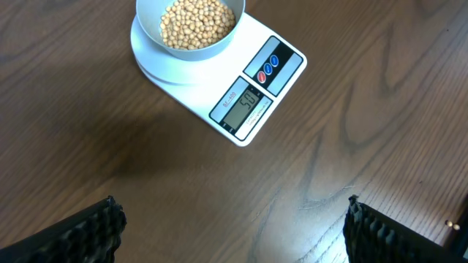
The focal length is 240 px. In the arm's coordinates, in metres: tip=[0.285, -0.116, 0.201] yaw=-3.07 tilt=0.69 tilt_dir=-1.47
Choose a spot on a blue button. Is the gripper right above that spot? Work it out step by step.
Blue button: pixel (267, 68)
Going straight down, the gripper lands at: (237, 196)
Error right in the picture: about 0.038 m
Error up in the picture: about 0.164 m
Picture right, in the arm's axes = (cos(yaw), sin(yaw)) = (cos(-3.07), sin(-3.07)) = (-0.997, -0.072)
Picture up, in the arm's axes = (-sin(yaw), cos(yaw)) = (0.072, -0.997)
Move = error right * picture right + error up * picture up = 0.038 * (-0.997, -0.072) + 0.164 * (0.072, -0.997) = (-0.026, -0.166) m
Goal = tip + move = (0.285, -0.116) + (-0.026, -0.166) = (0.259, -0.282) m
Length of the move = sqrt((-0.026)^2 + (-0.166)^2) = 0.168 m
Lined up (within 0.02 m)? 0.168 >= 0.02, so no
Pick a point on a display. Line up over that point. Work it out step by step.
Display: pixel (244, 106)
Going straight down, the gripper lands at: (237, 196)
Error right in the picture: about 0.009 m
Error up in the picture: about 0.112 m
Picture right, in the arm's axes = (cos(yaw), sin(yaw)) = (cos(-3.07), sin(-3.07)) = (-0.997, -0.072)
Picture up, in the arm's axes = (-sin(yaw), cos(yaw)) = (0.072, -0.997)
Move = error right * picture right + error up * picture up = 0.009 * (-0.997, -0.072) + 0.112 * (0.072, -0.997) = (-0.001, -0.112) m
Goal = tip + move = (0.285, -0.116) + (-0.001, -0.112) = (0.284, -0.228) m
Length of the move = sqrt((-0.001)^2 + (-0.112)^2) = 0.112 m
Lined up to begin with (within 0.02 m)? 0.112 >= 0.02, so no
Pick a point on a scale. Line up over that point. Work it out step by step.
Scale: pixel (231, 87)
Going straight down, the gripper lands at: (237, 196)
Error right in the picture: about -0.008 m
Error up in the picture: about 0.135 m
Picture right, in the arm's axes = (cos(yaw), sin(yaw)) = (cos(-3.07), sin(-3.07)) = (-0.997, -0.072)
Picture up, in the arm's axes = (-sin(yaw), cos(yaw)) = (0.072, -0.997)
Move = error right * picture right + error up * picture up = -0.008 * (-0.997, -0.072) + 0.135 * (0.072, -0.997) = (0.018, -0.134) m
Goal = tip + move = (0.285, -0.116) + (0.018, -0.134) = (0.303, -0.250) m
Length of the move = sqrt(0.018^2 + (-0.134)^2) = 0.135 m
Lined up to begin with (within 0.02 m)? 0.135 >= 0.02, so no
